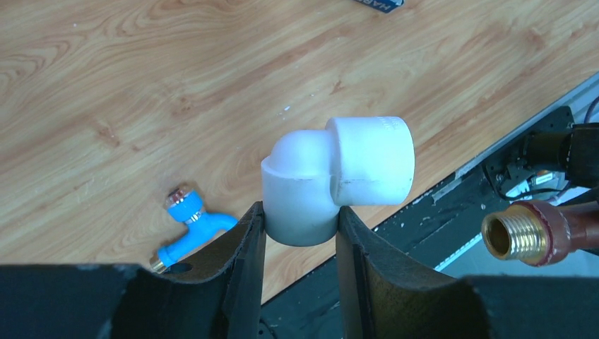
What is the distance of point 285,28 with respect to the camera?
0.38m

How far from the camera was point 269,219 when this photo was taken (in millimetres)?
132

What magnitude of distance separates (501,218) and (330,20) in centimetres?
35.0

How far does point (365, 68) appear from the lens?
1.361 feet

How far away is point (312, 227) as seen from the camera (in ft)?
0.41

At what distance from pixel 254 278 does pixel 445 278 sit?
0.06 m

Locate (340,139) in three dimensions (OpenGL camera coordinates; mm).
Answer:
(14, 12, -116)

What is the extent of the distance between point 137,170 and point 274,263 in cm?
20.7

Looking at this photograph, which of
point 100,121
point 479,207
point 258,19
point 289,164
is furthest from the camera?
point 479,207

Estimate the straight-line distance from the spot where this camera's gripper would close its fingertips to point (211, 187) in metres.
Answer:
0.26

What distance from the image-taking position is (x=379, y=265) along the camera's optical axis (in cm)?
7.7

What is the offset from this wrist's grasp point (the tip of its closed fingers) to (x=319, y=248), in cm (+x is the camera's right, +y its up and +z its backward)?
(2.2, -8.9, -27.9)

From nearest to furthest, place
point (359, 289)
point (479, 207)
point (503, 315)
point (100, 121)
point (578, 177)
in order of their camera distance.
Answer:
point (503, 315) < point (359, 289) < point (100, 121) < point (578, 177) < point (479, 207)

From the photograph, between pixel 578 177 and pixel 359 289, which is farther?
pixel 578 177

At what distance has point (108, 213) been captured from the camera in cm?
34.8

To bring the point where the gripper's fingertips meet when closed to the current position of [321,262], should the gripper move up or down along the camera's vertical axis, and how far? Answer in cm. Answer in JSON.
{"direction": "down", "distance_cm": 11.0}

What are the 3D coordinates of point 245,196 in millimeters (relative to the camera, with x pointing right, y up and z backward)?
(-76, -31, -390)

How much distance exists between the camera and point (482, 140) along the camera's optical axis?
0.49 m

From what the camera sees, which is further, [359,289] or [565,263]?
[565,263]

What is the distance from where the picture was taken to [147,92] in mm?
344

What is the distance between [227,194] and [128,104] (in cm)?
15.2

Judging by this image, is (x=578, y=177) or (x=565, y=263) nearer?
(x=578, y=177)

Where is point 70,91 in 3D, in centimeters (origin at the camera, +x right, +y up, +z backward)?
(-25.2, 8.7, -32.3)

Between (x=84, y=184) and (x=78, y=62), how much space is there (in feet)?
0.43

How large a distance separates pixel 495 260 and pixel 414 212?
195mm

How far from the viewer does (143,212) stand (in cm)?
35.9

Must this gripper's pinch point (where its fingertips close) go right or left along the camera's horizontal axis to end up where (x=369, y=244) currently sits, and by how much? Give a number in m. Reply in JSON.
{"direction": "right", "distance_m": 0.021}
